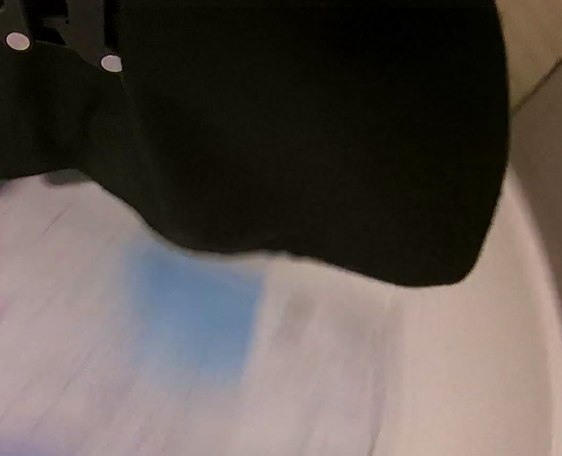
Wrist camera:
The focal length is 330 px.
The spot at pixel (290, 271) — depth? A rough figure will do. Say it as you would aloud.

thirty centimetres

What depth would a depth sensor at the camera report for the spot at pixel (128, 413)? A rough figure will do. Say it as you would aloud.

seventeen centimetres

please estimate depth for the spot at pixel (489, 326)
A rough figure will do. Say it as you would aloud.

forty-eight centimetres

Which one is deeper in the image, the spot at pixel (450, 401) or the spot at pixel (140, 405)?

the spot at pixel (450, 401)

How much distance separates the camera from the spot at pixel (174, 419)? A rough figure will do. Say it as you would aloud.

eighteen centimetres

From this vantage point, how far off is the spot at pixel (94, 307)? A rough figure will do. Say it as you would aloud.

nineteen centimetres

